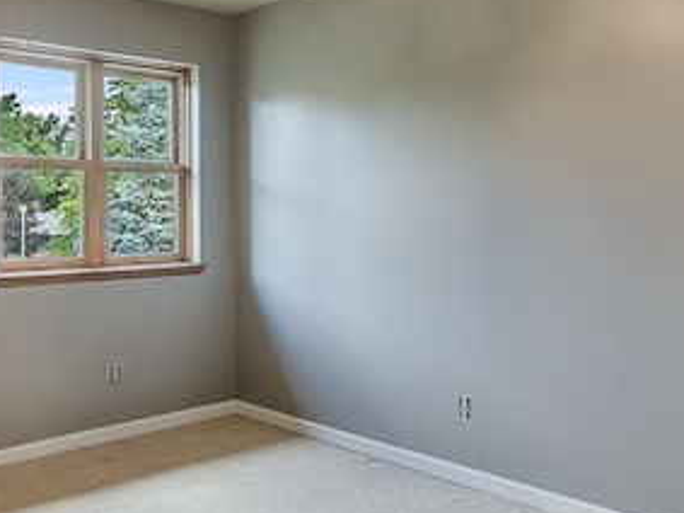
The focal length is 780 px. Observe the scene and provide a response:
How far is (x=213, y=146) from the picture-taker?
4890mm

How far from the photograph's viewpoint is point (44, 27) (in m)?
4.03

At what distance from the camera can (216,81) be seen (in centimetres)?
487

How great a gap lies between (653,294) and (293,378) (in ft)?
7.39

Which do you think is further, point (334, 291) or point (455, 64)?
point (334, 291)

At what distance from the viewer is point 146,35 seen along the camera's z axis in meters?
4.48

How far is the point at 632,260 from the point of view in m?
3.11

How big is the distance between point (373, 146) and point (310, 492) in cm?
174

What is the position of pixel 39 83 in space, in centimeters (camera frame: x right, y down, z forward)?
(-169, -97, 419)

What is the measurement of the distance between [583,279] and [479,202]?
60cm

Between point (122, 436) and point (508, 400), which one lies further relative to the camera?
point (122, 436)

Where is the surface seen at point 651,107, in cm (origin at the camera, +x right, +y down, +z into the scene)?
(118, -58, 301)

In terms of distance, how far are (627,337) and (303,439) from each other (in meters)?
2.05

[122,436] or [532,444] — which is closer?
[532,444]

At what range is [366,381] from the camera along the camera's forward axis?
423cm

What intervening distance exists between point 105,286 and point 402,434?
1.83 meters

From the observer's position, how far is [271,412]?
4821mm

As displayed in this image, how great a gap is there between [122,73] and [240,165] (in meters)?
0.94

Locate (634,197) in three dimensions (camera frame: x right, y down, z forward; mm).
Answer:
(1129, -239, 3088)

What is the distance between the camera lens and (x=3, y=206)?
4083 mm

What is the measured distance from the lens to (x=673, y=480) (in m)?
3.05
